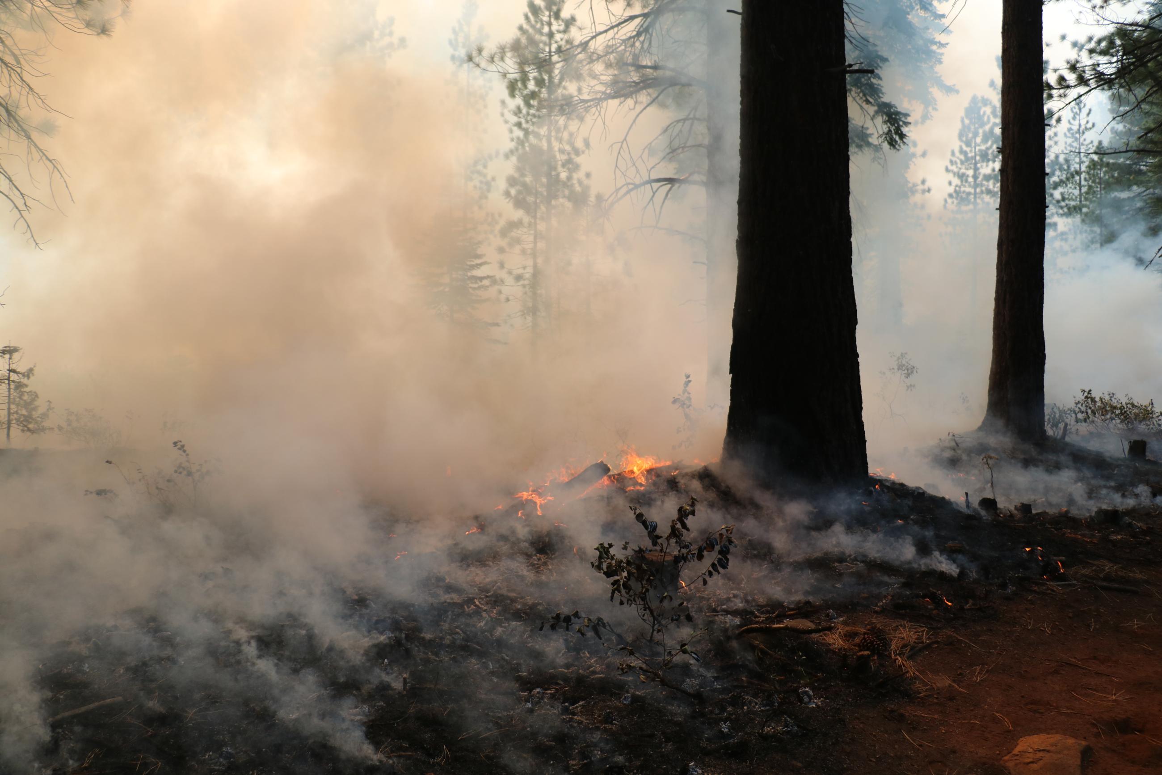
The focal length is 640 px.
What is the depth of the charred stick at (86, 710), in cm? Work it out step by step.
Opposite edges: (48, 721), (122, 697)
Actual size ≈ 32.5 cm
Apparent size = √((122 − 48)² + (721 − 697)²) = 78 px
Depth = focal length × actual size ÷ apparent size = 640 × 32.5 ÷ 78 = 266.7 cm
